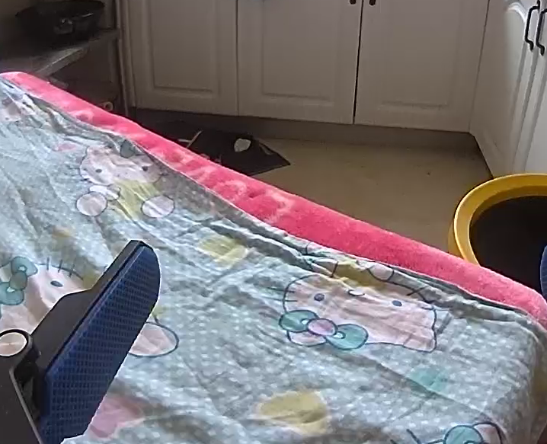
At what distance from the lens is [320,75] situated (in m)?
1.51

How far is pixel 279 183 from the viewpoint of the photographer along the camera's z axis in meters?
1.47

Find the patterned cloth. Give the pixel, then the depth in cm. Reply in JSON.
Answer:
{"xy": [39, 245], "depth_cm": 33.0}

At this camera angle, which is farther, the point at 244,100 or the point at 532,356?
the point at 244,100

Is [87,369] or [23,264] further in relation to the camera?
[23,264]

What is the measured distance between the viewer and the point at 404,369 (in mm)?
251

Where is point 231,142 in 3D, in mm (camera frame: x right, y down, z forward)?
(-152, -281, 1656)

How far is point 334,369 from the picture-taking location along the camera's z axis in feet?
0.83

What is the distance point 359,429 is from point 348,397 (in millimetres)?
20

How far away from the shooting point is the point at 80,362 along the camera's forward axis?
0.266 ft

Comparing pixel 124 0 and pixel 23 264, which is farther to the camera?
pixel 124 0

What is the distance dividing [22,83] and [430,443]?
679 mm

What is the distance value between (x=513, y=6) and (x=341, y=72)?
0.61 metres

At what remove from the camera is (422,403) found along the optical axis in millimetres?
232

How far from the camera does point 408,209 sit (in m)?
1.35

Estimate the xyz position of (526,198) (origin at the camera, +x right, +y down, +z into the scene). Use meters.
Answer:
(0.295, -0.018, 0.497)

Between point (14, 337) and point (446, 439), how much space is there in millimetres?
205

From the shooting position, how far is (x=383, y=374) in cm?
25.1
